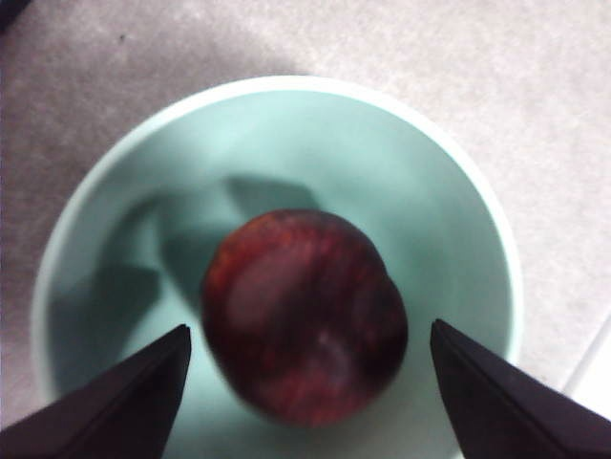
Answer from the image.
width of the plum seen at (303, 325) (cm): 5
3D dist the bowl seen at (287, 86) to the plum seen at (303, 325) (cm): 6
